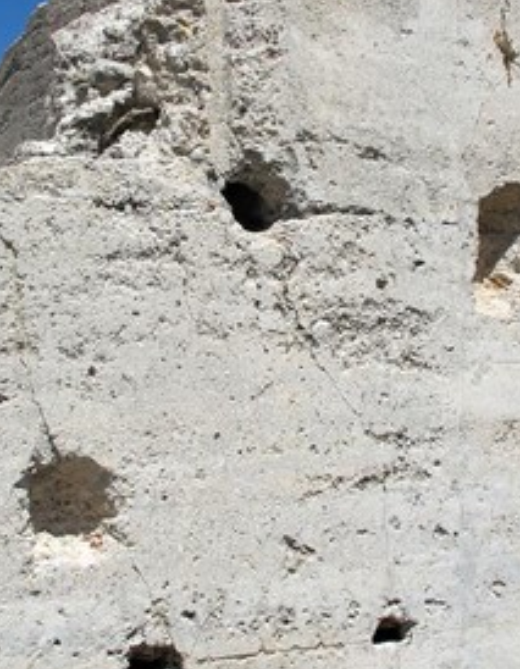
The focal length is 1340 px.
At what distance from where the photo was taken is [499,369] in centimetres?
486

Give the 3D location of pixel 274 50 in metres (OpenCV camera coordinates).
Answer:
(0.05, -0.94, 4.40)

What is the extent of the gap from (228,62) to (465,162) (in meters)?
0.97

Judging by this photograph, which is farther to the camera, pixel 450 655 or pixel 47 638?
pixel 450 655

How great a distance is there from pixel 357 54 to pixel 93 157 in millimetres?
1018

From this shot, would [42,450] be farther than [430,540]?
No

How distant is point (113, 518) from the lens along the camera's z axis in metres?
4.10

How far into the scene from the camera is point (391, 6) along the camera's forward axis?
15.3ft

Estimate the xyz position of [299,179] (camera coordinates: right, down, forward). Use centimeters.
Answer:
(13, -51, 443)

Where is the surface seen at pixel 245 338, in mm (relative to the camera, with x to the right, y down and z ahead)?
(-47, 11, 4319)

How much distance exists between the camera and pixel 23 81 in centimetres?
570

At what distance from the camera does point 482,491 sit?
15.7ft

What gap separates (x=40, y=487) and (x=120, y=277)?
68cm

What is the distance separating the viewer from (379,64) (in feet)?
15.2

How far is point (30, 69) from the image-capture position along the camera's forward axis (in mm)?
5643

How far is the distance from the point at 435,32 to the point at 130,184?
4.43ft

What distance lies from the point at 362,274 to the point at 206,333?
2.07 ft

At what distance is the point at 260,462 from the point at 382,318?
67cm

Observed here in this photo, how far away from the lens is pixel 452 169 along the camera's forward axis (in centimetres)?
478

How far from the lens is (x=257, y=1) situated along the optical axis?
4421mm
